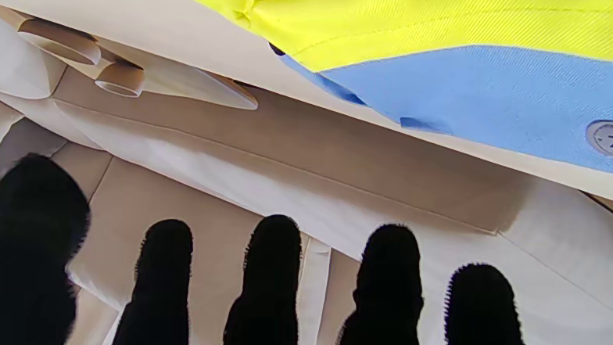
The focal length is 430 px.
Of the pair the spot at pixel (325,321) and the spot at pixel (13,91), the one farther out is the spot at pixel (13,91).
The scene depth at the spot at pixel (70,123) is 0.72 m.
Checking the spot at pixel (487,206) against the spot at pixel (315,38), the one with less depth is the spot at pixel (315,38).
Between the spot at pixel (307,33) and the spot at pixel (101,98), the one more in the foreground is the spot at pixel (307,33).
